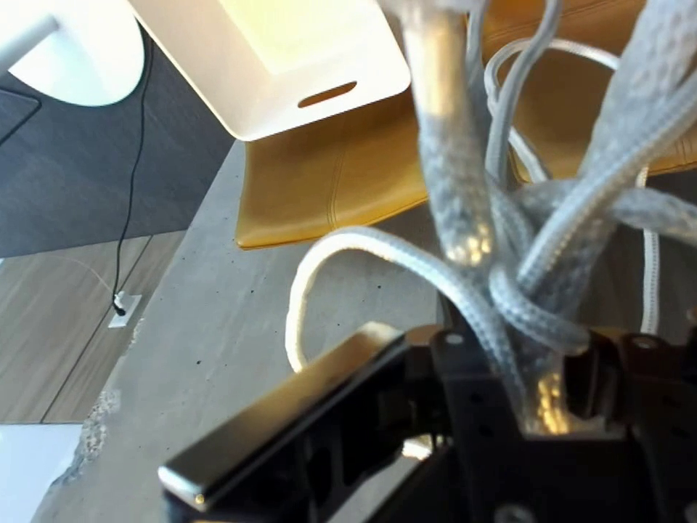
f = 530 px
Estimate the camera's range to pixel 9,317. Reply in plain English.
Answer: Estimated at 97.9 inches.
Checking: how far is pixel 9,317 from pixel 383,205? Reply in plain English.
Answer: I get 94.5 inches.
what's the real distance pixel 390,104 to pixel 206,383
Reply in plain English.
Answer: Roughly 20.1 inches.
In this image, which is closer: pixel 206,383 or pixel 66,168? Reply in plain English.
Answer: I'd say pixel 206,383.
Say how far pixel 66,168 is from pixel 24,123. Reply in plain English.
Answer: Looks like 8.2 inches.
